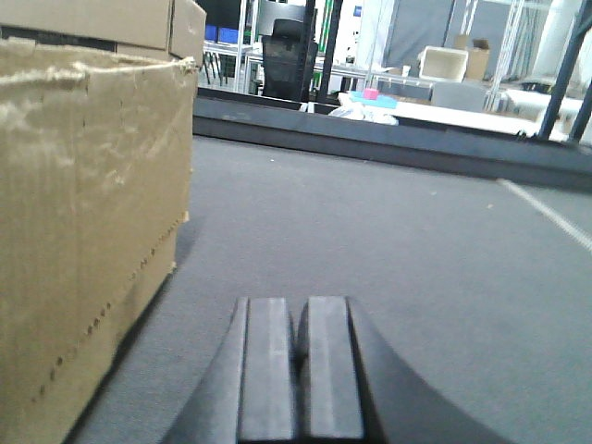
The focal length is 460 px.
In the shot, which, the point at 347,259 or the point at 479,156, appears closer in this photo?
the point at 347,259

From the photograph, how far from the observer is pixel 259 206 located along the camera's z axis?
2.161 feet

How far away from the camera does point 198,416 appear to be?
0.239 feet

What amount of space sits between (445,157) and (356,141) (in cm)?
21.7

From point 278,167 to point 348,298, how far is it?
0.783m

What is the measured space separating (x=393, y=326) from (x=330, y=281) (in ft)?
0.287

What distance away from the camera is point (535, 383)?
363 millimetres

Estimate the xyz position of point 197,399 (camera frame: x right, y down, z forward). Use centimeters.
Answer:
(-1.7, 3.2, 7.8)

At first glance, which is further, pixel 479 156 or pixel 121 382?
pixel 479 156

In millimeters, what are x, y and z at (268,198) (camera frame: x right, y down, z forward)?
(-42, -13, 697)

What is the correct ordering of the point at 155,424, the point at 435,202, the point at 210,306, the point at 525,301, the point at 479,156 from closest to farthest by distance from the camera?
the point at 155,424 → the point at 210,306 → the point at 525,301 → the point at 435,202 → the point at 479,156

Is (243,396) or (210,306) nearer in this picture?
(243,396)

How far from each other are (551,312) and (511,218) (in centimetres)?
30.1

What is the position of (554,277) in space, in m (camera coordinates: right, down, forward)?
(0.315, 0.085, 0.565)

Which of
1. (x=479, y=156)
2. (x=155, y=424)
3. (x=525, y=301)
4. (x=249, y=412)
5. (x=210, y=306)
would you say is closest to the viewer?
(x=249, y=412)

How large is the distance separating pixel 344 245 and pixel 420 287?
112mm

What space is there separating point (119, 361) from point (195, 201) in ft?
1.135

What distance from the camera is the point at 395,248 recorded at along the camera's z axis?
583 millimetres

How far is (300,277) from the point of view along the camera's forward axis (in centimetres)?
47.8

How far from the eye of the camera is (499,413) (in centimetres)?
32.7

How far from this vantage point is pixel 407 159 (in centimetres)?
105.1

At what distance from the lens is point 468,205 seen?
0.789m

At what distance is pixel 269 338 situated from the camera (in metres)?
0.092
